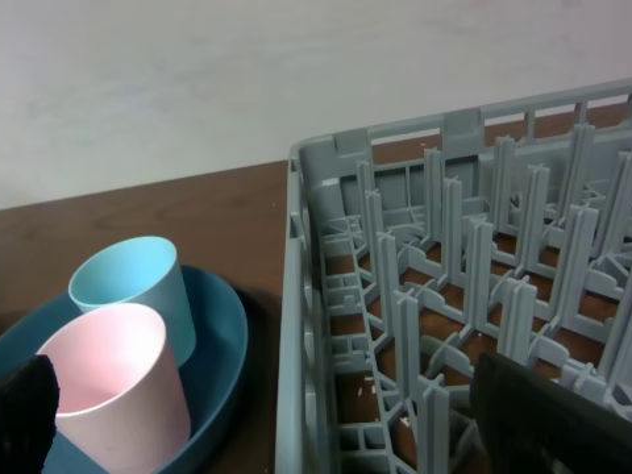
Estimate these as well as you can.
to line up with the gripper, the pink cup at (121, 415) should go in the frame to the right.
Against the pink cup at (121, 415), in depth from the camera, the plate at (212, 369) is farther.
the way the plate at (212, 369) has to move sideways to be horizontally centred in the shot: right.
